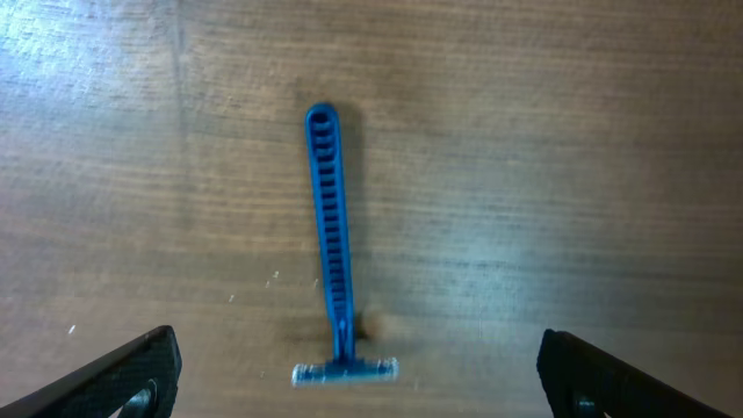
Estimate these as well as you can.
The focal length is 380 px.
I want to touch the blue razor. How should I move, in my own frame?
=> 9 mm left, then 53 mm down, then 40 mm forward
